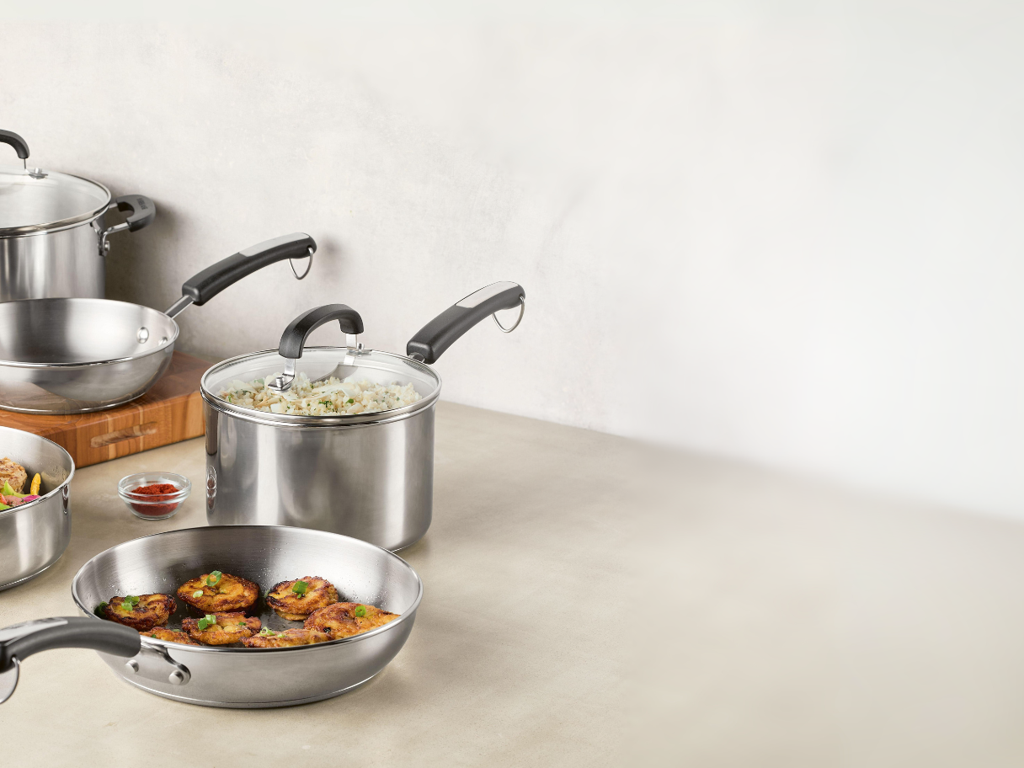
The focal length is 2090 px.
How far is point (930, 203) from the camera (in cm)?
165.9
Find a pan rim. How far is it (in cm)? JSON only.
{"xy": [260, 650], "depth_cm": 138.4}
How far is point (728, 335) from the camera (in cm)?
179.5
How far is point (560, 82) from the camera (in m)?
1.875
